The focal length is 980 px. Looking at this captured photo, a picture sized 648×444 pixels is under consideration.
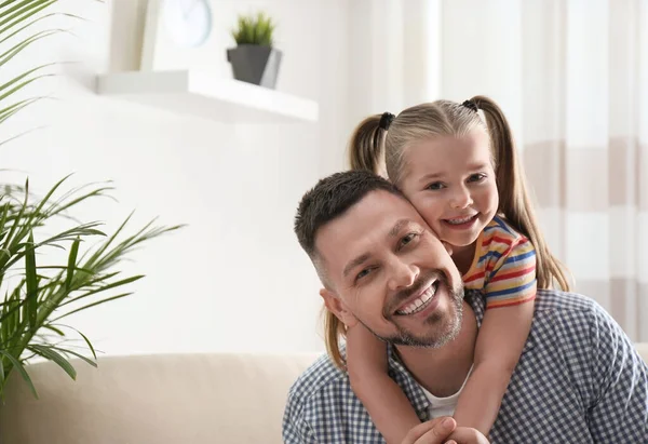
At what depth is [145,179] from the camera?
2.89 metres

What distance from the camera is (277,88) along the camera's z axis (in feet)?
11.6

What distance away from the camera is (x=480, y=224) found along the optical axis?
5.54ft

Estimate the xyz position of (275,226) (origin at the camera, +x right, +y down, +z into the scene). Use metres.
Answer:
(-0.17, 0.02, 3.51)

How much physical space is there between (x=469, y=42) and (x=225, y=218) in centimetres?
111

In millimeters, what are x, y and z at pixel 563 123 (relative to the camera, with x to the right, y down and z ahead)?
(823, -338, 3357)

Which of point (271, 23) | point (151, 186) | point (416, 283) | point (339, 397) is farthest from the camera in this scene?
point (271, 23)

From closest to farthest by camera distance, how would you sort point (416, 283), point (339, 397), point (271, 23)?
1. point (416, 283)
2. point (339, 397)
3. point (271, 23)

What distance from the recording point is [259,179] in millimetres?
3432

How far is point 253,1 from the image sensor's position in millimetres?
3383

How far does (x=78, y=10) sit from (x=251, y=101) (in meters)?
0.58

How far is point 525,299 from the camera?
1669 mm

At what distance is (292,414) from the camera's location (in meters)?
1.88

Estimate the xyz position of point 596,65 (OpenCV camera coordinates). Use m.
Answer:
(0.93, -0.53, 3.32)

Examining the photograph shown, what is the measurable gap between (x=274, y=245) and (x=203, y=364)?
1340mm

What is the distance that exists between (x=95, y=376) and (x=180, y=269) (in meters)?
0.98

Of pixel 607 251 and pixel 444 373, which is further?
pixel 607 251

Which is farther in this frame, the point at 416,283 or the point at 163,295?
the point at 163,295

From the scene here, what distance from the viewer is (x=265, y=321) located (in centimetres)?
346

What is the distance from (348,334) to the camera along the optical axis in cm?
177

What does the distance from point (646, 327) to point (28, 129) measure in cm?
204

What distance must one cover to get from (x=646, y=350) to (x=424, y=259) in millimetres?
868

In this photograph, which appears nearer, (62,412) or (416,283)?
(416,283)
